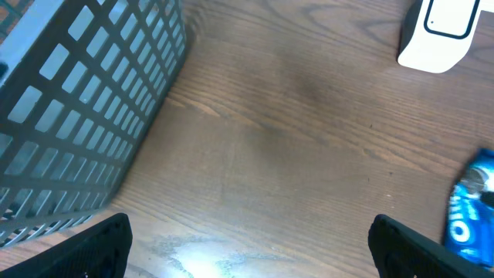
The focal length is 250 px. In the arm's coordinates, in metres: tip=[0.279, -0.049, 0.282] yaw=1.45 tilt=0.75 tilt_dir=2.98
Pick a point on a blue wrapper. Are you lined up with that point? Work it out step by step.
Blue wrapper: pixel (468, 238)
Going straight down, the gripper lands at: (240, 217)
Offset right in the image ≈ 0.331 m
Offset up in the image ≈ -0.027 m
Image right, in the arm's axes = (cos(yaw), sin(yaw)) = (cos(1.45), sin(1.45)) = (0.121, 0.993)
Image up, in the arm's axes = (-sin(yaw), cos(yaw)) = (-0.993, 0.121)
Move = offset right * image right + offset up * image up = 0.331 * (0.121, 0.993) + (-0.027) * (-0.993, 0.121) = (0.067, 0.325) m
Goal = tip + move = (0.279, -0.049) + (0.067, 0.325) = (0.346, 0.276) m
Distance to move = sqrt(0.067^2 + 0.325^2) = 0.332 m
Lined up (within 0.02 m)? 0.332 >= 0.02, so no
